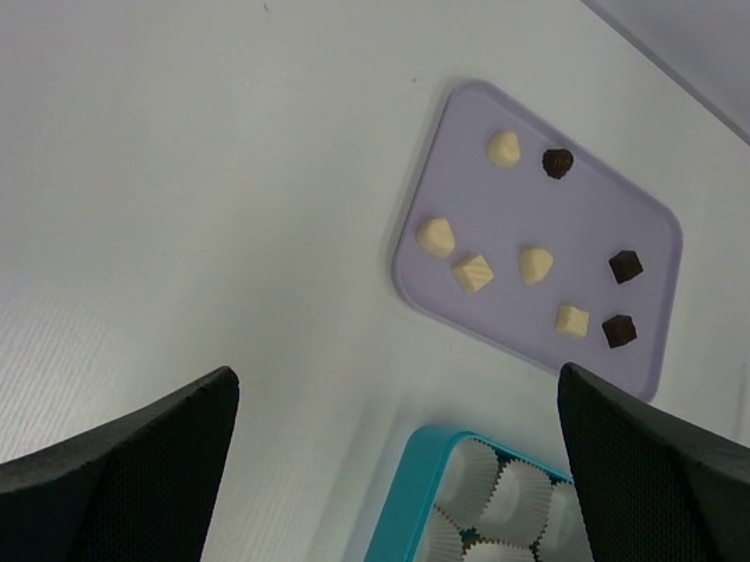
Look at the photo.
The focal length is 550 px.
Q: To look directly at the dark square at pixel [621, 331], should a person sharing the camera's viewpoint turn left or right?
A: right
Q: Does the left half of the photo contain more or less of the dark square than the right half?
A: less
